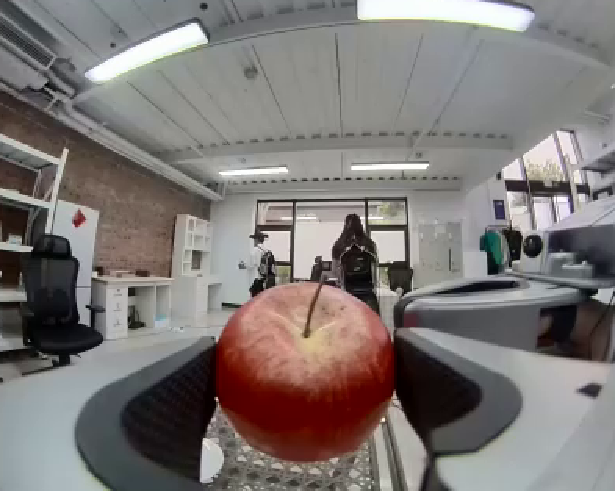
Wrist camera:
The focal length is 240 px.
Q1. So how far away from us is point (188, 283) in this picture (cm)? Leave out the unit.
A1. 331.4

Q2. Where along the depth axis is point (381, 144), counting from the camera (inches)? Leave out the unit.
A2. 104.7

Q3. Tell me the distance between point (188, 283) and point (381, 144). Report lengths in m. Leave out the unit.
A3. 3.313

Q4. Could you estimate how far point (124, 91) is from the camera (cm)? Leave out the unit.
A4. 167.3

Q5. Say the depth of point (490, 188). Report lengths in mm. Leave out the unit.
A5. 3867

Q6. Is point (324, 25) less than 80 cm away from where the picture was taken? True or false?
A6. false

